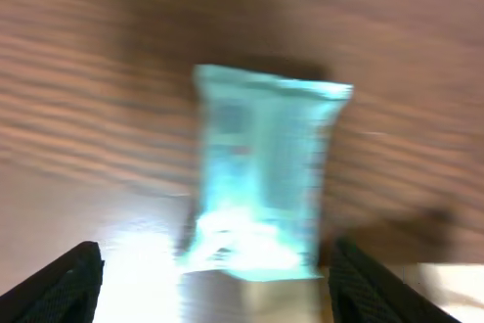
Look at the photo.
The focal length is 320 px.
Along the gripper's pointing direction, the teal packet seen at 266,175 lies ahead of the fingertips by 0.09 m.
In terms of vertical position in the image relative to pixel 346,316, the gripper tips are further up.
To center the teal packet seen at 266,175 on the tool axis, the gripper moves 0.04 m right and 0.02 m down.
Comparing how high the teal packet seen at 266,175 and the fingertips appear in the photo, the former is higher.
